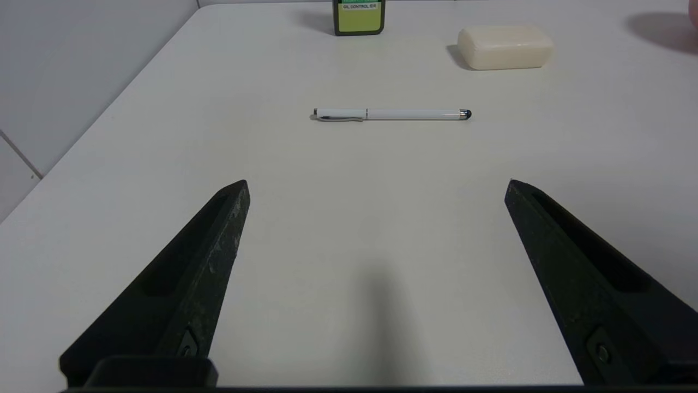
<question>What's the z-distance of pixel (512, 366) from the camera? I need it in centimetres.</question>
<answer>16.5</answer>
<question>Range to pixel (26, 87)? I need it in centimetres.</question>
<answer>27.0</answer>
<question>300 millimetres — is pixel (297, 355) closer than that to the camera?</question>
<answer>Yes</answer>
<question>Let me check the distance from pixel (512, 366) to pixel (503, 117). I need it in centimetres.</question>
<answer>22.2</answer>
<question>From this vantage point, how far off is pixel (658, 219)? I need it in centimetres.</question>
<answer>22.5</answer>
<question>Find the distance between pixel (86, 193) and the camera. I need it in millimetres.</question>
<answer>260</answer>
